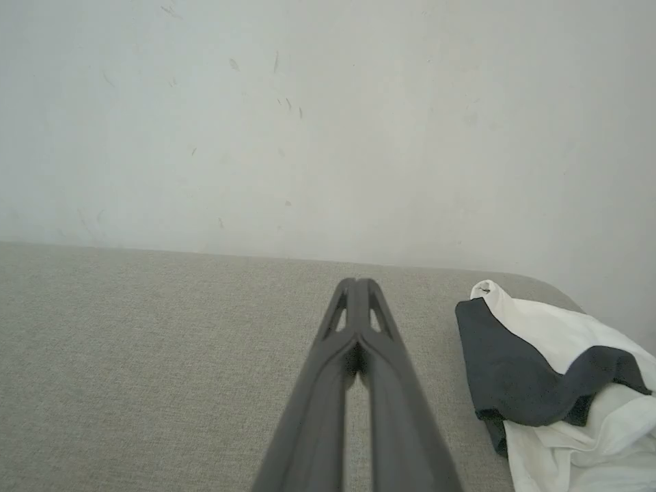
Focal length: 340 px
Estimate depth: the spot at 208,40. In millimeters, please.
It's about 493 millimeters away.
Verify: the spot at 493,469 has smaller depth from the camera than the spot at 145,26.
yes
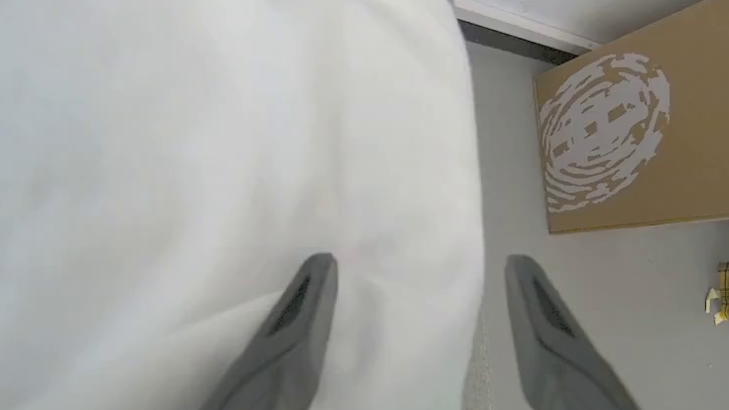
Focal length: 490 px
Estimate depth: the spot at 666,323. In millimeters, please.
It's about 762 millimeters away.
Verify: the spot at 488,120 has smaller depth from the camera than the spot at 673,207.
no
